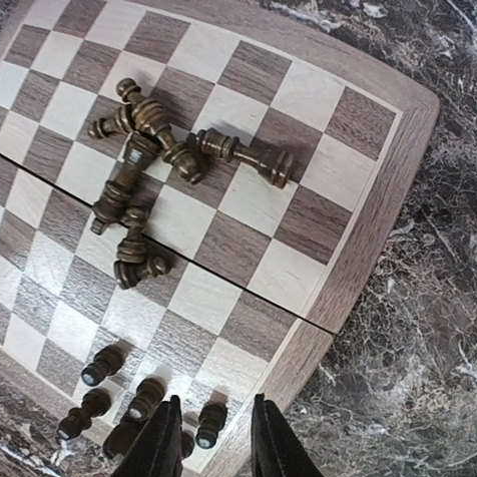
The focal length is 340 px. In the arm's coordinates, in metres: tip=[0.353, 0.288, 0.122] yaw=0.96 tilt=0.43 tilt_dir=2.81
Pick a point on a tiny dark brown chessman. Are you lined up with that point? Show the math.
Tiny dark brown chessman: pixel (96, 401)
Going straight down, the gripper lands at: (236, 335)
Offset right in the image ≈ -0.082 m
Offset up in the image ≈ -0.045 m
Image right, in the arm's axes = (cos(yaw), sin(yaw)) = (cos(0.96), sin(0.96)) = (0.574, 0.819)
Image up, in the arm's axes = (-sin(yaw), cos(yaw)) = (-0.819, 0.574)
Move = offset right * image right + offset up * image up = -0.082 * (0.574, 0.819) + (-0.045) * (-0.819, 0.574) = (-0.010, -0.093) m
New position = tip + move = (0.353, 0.288) + (-0.010, -0.093) = (0.343, 0.195) m
Length of the move = sqrt((-0.010)^2 + (-0.093)^2) = 0.094 m
Lined up (within 0.02 m)? 0.094 >= 0.02, so no
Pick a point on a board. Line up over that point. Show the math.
Board: pixel (275, 263)
Going straight down, the gripper lands at: (236, 335)
Offset right in the image ≈ 0.020 m
Offset up in the image ≈ 0.038 m
Image right, in the arm's axes = (cos(yaw), sin(yaw)) = (cos(0.96), sin(0.96)) = (0.574, 0.819)
Image up, in the arm's axes = (-sin(yaw), cos(yaw)) = (-0.819, 0.574)
Move = offset right * image right + offset up * image up = 0.020 * (0.574, 0.819) + 0.038 * (-0.819, 0.574) = (-0.020, 0.038) m
New position = tip + move = (0.353, 0.288) + (-0.020, 0.038) = (0.333, 0.326) m
Length of the move = sqrt((-0.020)^2 + 0.038^2) = 0.043 m
Lined up before the move (within 0.02 m)? 0.043 >= 0.02, so no
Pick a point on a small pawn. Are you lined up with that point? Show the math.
Small pawn: pixel (211, 420)
Going straight down, the gripper lands at: (236, 335)
Offset right in the image ≈ -0.013 m
Offset up in the image ≈ -0.047 m
Image right, in the arm's axes = (cos(yaw), sin(yaw)) = (cos(0.96), sin(0.96)) = (0.574, 0.819)
Image up, in the arm's axes = (-sin(yaw), cos(yaw)) = (-0.819, 0.574)
Move = offset right * image right + offset up * image up = -0.013 * (0.574, 0.819) + (-0.047) * (-0.819, 0.574) = (0.031, -0.038) m
New position = tip + move = (0.353, 0.288) + (0.031, -0.038) = (0.384, 0.250) m
Length of the move = sqrt(0.031^2 + (-0.038)^2) = 0.049 m
Lined up (within 0.02 m)? 0.049 >= 0.02, so no
